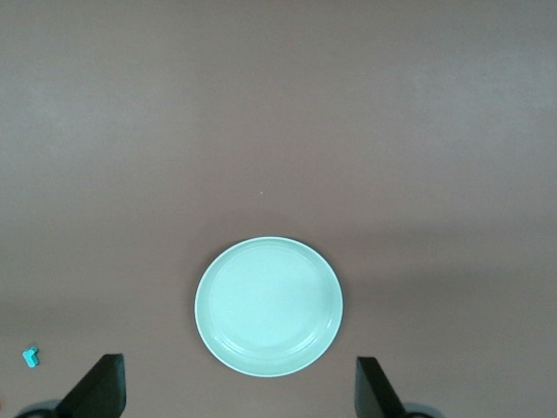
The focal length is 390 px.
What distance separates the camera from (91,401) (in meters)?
0.118

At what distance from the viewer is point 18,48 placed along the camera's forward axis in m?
0.480

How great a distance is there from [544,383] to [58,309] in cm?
71.9

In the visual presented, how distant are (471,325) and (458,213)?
0.554ft

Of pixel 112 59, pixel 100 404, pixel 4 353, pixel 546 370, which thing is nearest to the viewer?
pixel 100 404

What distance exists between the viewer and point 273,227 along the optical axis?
0.531 m

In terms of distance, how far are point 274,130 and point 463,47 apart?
26.6 centimetres

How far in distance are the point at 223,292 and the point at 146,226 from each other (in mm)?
136

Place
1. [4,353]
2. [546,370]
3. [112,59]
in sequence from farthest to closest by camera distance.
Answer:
[546,370], [4,353], [112,59]

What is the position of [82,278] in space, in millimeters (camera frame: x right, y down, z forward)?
(-266, 94, 523)

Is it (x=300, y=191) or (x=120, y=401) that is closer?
(x=120, y=401)

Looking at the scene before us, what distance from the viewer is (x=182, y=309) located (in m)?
0.539

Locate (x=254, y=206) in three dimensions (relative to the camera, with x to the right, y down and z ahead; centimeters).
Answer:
(-3.2, -0.2, 52.6)

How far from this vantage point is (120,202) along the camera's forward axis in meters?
0.513

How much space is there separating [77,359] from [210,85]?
16.52 inches

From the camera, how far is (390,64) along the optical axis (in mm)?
513

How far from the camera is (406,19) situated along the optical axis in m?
0.507

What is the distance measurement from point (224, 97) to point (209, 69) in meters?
0.038

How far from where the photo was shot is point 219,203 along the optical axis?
1.713 ft

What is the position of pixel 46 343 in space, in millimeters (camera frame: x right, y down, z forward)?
(-325, 188, 532)

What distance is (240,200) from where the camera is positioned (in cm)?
52.3

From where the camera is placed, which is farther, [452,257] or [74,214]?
[452,257]

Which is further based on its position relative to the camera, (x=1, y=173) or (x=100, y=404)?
(x=1, y=173)
